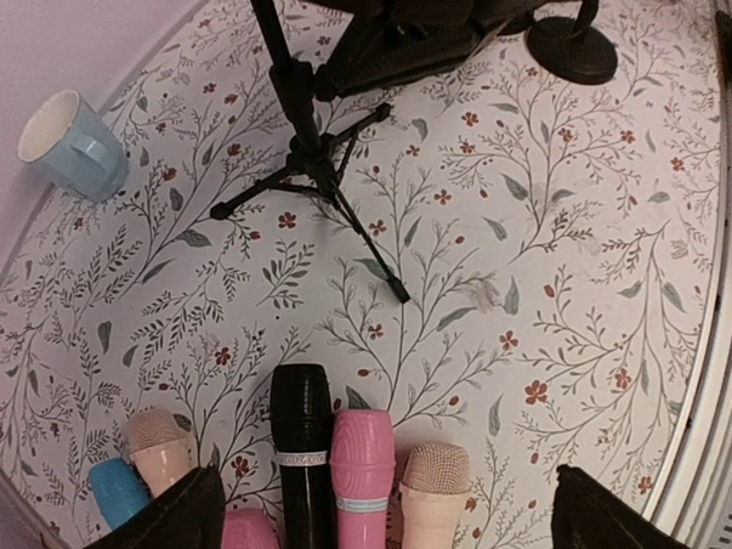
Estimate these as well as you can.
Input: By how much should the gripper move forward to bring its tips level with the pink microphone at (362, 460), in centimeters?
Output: The pink microphone at (362, 460) is 11.6 centimeters ahead.
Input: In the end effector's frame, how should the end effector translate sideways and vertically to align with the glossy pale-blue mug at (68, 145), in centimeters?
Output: Move the gripper 28.0 centimeters to the left and 8.0 centimeters up.
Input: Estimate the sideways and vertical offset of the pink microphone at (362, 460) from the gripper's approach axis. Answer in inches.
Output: The alignment correction needed for the pink microphone at (362, 460) in the gripper's frame is 0.6 inches to the left and 4.8 inches down.
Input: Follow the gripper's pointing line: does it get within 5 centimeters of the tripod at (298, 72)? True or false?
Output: false
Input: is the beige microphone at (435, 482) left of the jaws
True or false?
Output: false
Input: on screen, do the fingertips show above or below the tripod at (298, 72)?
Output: The fingertips appear below the tripod at (298, 72) in the photo.
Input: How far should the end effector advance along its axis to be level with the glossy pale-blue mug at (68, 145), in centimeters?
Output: About 24.0 centimeters.
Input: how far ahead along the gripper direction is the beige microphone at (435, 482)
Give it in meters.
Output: Roughly 0.102 meters ahead of the tips.
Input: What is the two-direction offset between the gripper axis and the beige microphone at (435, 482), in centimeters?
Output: The in-plane displacement from the gripper axis to the beige microphone at (435, 482) amounts to 3.1 centimeters to the right and 12.9 centimeters down.
